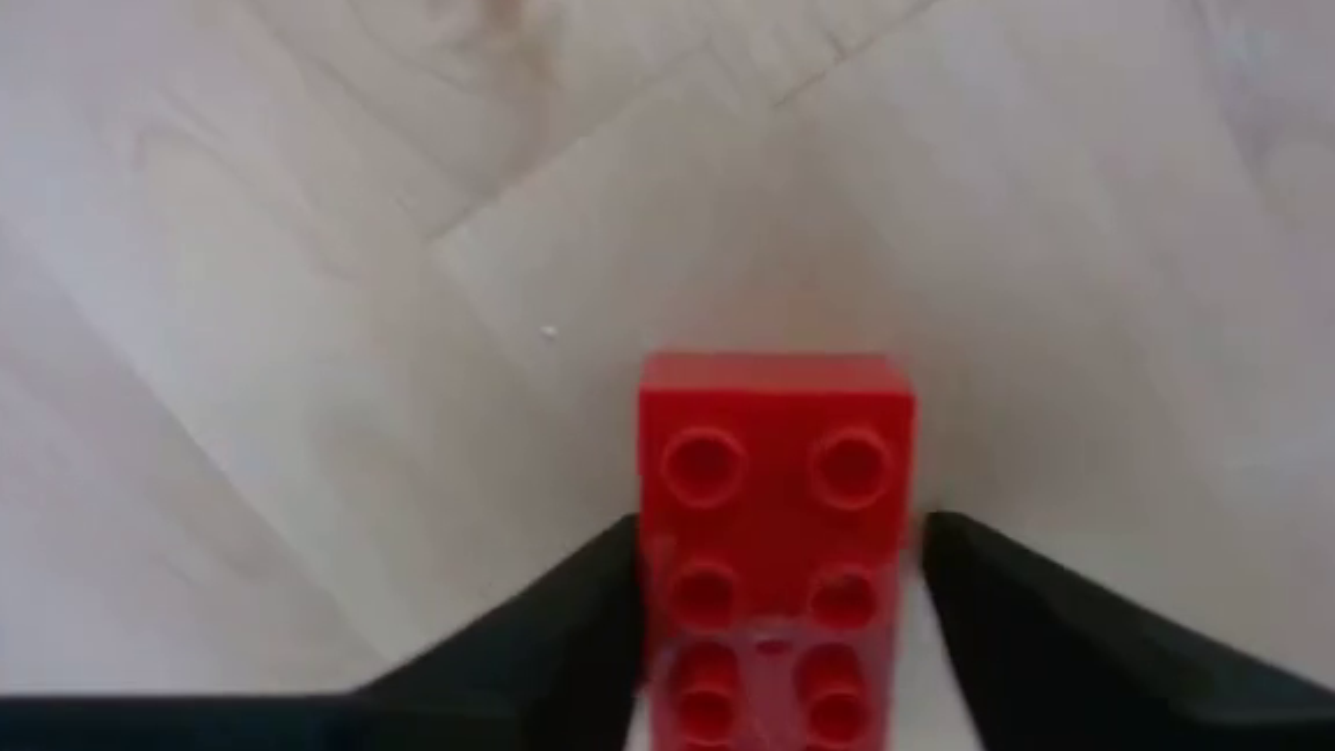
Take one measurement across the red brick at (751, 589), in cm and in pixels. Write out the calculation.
True span ≈ 2.9 cm
Endpoints: (645, 589), (898, 589)
Span in the image = 898 − 645 = 253 px
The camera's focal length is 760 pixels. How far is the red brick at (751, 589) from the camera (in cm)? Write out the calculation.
Depth = focal length × true span / span in the image = 760 × 2.9 / 253 = 8.7 cm
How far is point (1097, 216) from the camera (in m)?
0.09
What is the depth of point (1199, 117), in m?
0.09
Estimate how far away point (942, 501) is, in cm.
10.1
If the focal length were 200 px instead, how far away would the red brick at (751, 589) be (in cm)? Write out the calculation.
Depth = focal length × true span / span in the image = 200 × 2.9 / 253 = 2.3 cm
